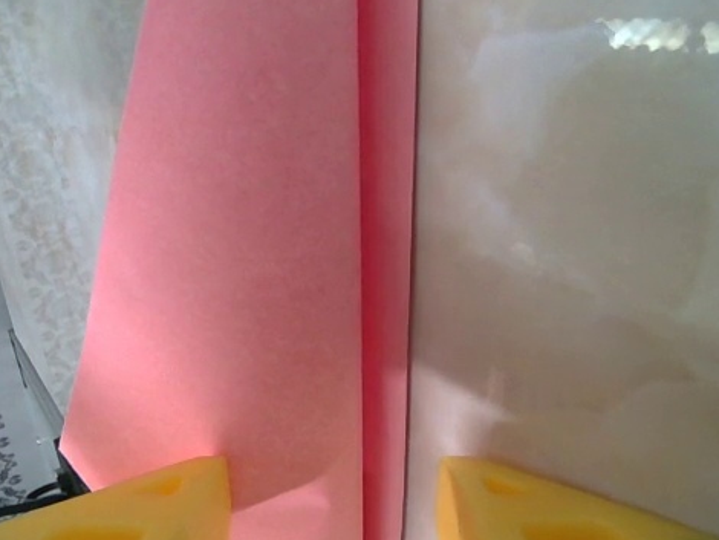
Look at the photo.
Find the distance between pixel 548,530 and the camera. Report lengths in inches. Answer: Around 2.8 inches.
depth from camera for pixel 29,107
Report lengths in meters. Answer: About 0.262 meters from the camera.
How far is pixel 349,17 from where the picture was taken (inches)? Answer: Its depth is about 3.1 inches.
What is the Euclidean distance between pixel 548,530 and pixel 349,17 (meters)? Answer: Roughly 0.068 meters.
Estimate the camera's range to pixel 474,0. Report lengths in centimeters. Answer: Depth: 6.9 centimeters.
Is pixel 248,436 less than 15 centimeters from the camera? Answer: Yes
